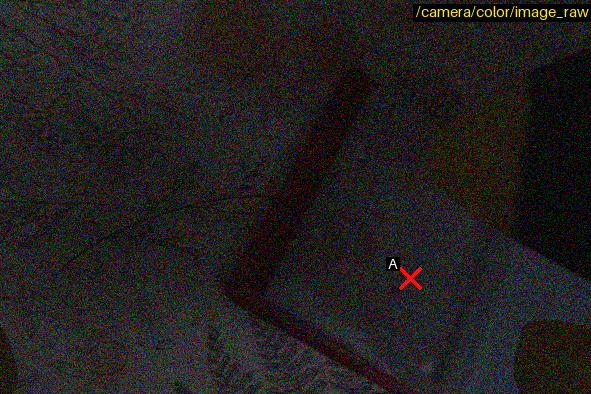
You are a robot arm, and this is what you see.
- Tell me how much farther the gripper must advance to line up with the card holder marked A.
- 3.2 in.
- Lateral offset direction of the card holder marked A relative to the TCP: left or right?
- Right.
